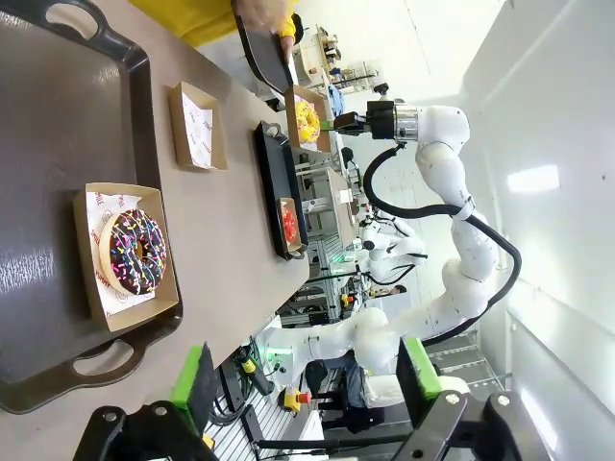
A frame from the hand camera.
The camera sees the surface at 153,77 at a depth of 47 centimeters.
Looking through the camera, the surface at 548,217 is about 279 centimeters away.
The distance between the lens and the surface at 35,99 is 25 centimeters.
Measured in 3D, the distance from the surface at 35,99 to the surface at 548,217 is 362 centimeters.
The distance from the camera to the surface at 105,351 is 31 centimeters.
Of the surface at 579,145 and the surface at 65,400, the one nearer the lens is the surface at 65,400.
The photo places the surface at 21,150 at a depth of 24 centimeters.
